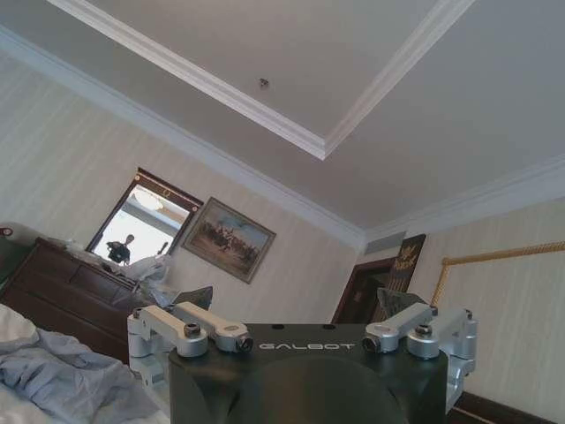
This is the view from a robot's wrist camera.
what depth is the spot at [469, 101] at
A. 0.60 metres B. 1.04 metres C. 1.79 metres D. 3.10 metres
C. 1.79 metres

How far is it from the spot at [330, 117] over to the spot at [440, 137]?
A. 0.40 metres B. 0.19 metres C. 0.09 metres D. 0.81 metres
D. 0.81 metres

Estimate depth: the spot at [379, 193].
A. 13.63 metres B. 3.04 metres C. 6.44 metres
B. 3.04 metres

